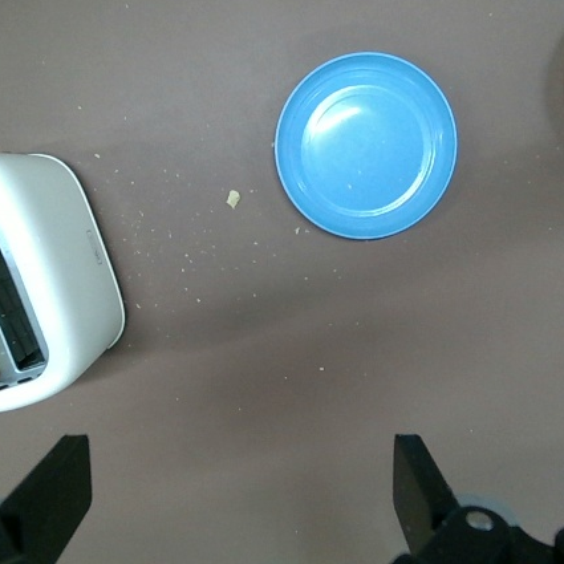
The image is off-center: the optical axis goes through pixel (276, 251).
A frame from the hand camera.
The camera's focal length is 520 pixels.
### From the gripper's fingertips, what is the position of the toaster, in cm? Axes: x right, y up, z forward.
(-20.7, 9.1, 25.5)

